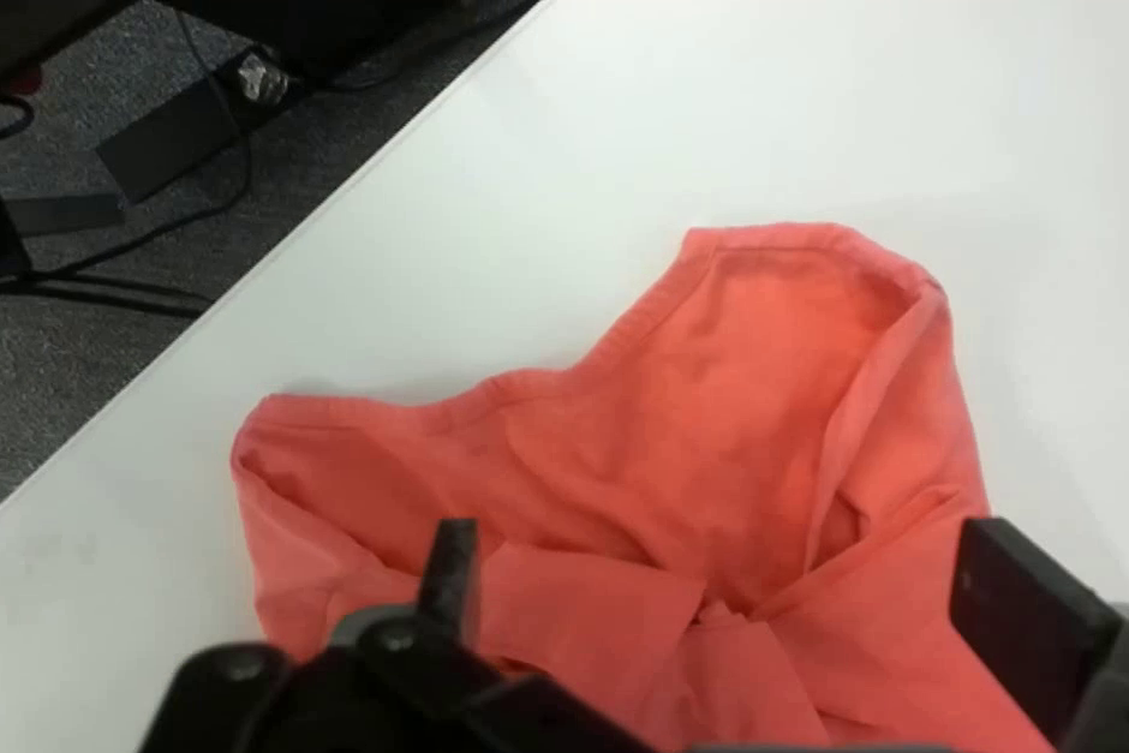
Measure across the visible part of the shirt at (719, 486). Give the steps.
Physical size ≈ 29.2 cm
Edges: (231, 456), (987, 503)
Size in the image = √((987 − 231)² + (503 − 456)²) = 757 px
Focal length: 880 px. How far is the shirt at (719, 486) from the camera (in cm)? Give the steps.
Depth = focal length × physical size ÷ size in the image = 880 × 29.2 ÷ 757 = 33.9 cm
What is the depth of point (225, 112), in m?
0.991
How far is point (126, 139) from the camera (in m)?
1.004
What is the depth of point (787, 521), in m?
0.358
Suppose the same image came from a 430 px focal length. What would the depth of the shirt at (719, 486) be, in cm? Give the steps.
Depth = focal length × physical size ÷ size in the image = 430 × 29.2 ÷ 757 = 16.6 cm
